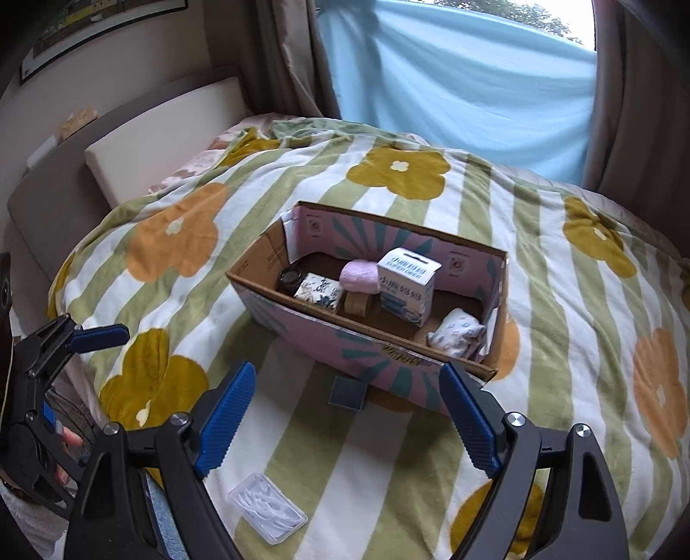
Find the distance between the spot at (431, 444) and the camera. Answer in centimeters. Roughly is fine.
25 centimeters
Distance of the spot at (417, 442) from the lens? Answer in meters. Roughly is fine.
0.26 meters
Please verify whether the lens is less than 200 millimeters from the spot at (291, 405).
No
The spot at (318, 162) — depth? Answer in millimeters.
655 millimeters
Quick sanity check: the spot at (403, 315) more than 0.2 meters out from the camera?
Yes
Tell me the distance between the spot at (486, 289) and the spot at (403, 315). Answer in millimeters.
123 millimeters
